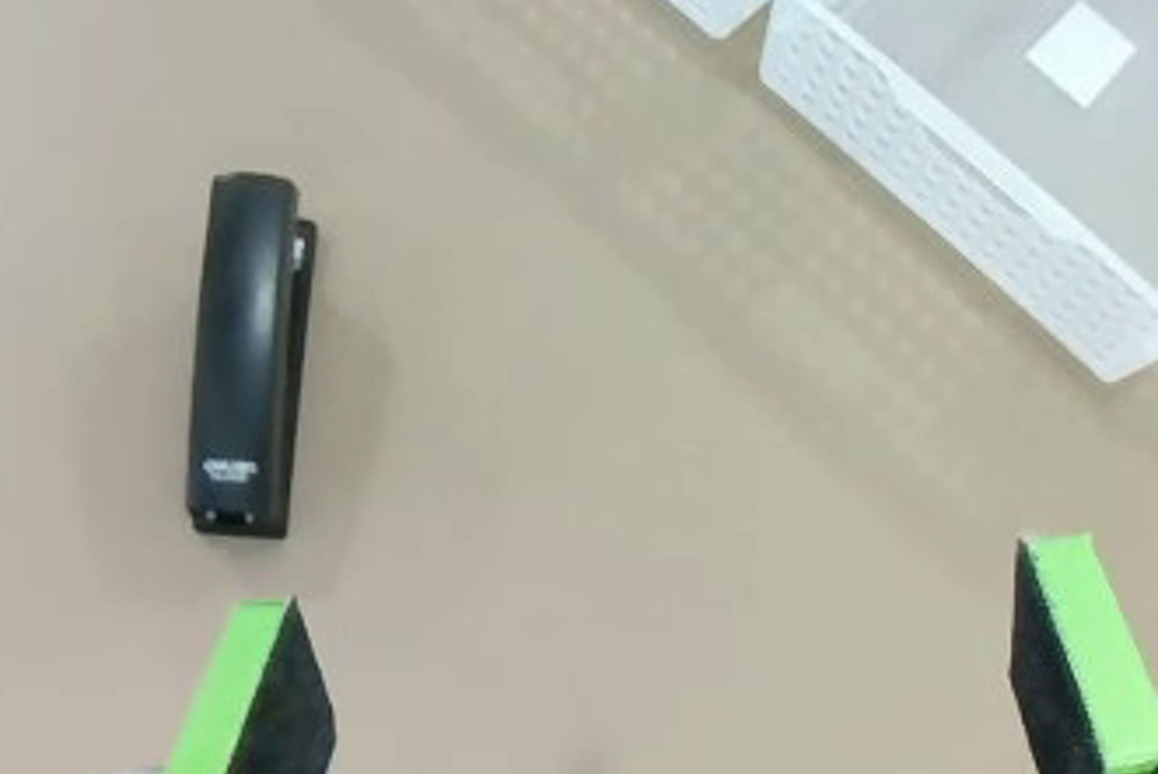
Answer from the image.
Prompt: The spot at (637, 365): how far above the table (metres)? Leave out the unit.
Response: 0.000

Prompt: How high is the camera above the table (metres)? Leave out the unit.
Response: 0.432

